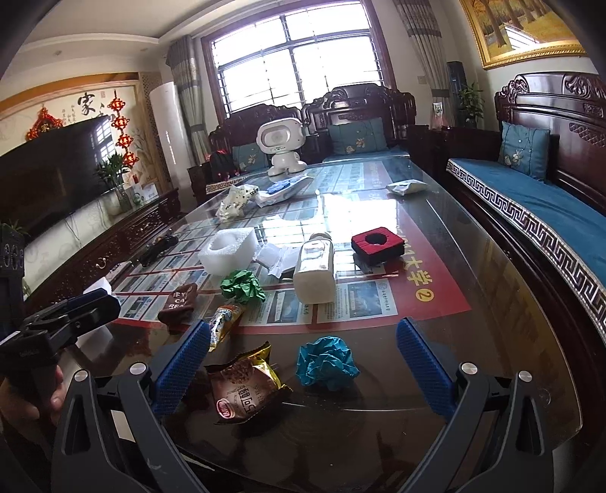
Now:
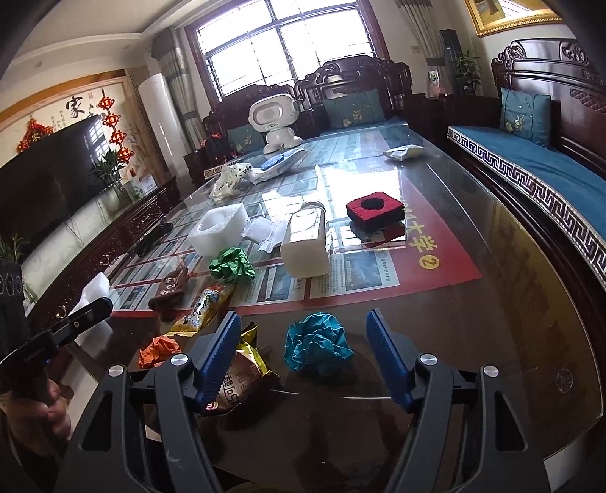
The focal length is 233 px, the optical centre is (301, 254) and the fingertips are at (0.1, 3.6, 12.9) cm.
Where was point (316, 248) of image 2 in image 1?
[326, 278]
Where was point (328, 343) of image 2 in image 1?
[339, 362]
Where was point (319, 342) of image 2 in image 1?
[331, 361]
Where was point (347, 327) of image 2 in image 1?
[352, 350]
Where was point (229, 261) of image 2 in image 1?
[241, 283]
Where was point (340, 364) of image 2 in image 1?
[347, 381]
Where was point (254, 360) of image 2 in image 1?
[270, 375]
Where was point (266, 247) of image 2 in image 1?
[276, 272]
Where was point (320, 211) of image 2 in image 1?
[329, 244]
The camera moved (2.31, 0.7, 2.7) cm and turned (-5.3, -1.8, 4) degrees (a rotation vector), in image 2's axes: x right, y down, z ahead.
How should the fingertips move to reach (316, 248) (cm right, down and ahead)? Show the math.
Same point in image 1: (326, 278)
Lens distortion: small
With the camera's turn undone = (326, 278) rotated by (5.3, 1.8, -4) degrees = (334, 254)
Disparity in x = 334 - 316 = 18 px
Pixels from centre = 334 - 301 = 33 px
Depth = (focal length × move right - pixels from centre × move ahead) / disparity = (233 × 2.31 - 33 × 2.7) / 18 = (538.23 - 89.1) / 18 = 449.13 / 18 = 25.0 cm
Right of the camera = (x - centre x) × depth / focal length = (316 - 301) × 25.0 / 233 = 1.6 cm
Down from the camera = (y - centre y) × depth / focal length = (248 - 254) × 25.0 / 233 = -0.6 cm
Offset = (right, down, depth) - fingertips = (1.6, -0.6, 25.0) - (0.1, 3.6, 12.9) = (1.5, -4.2, 12.1) cm
Between the fingers? no
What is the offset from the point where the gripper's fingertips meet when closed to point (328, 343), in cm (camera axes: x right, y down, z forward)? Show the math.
Same point in image 1: (339, 362)
Lens distortion: too large to triangulate
Depth by eye ≈ 15.7 cm
Right of the camera ≈ 1.9 cm
Down from the camera ≈ 6.3 cm
Offset = (right, down, depth) - fingertips = (1.9, 6.3, 15.7) - (0.1, 3.6, 12.9) = (1.8, 2.7, 2.8) cm
Between the fingers? no
